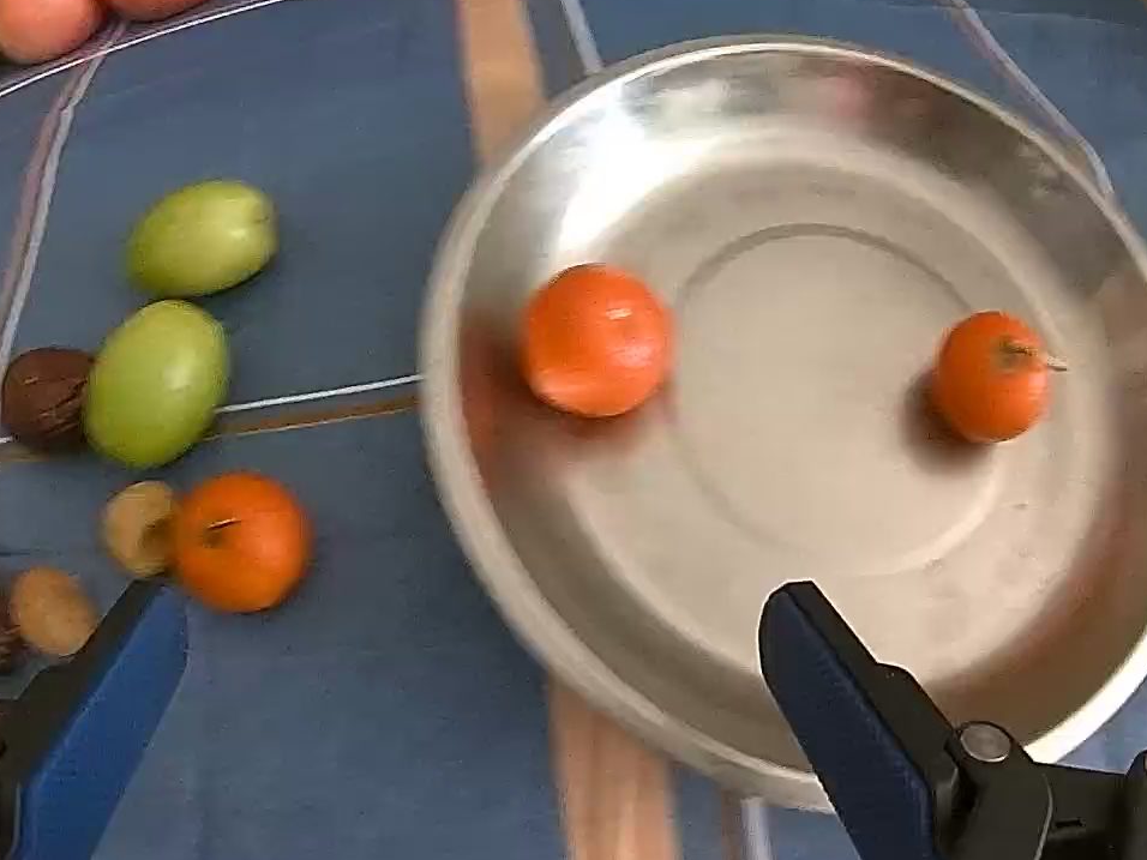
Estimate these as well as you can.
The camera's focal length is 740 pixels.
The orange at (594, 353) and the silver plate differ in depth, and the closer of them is the orange.
